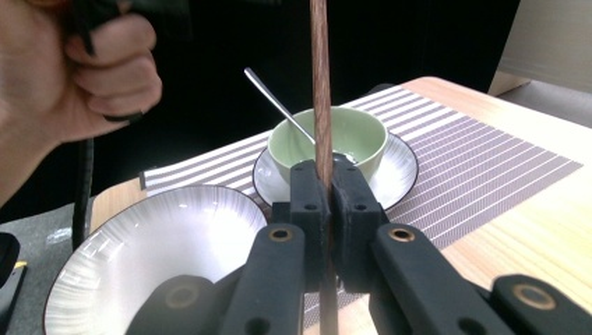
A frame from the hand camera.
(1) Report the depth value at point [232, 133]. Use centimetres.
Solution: 142.2 cm, roughly.
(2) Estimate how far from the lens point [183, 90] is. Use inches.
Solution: Roughly 47.8 in.
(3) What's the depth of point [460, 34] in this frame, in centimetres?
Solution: It's roughly 124.9 cm from the lens.
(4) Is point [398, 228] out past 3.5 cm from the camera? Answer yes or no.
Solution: Yes
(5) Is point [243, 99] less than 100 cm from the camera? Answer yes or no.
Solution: No
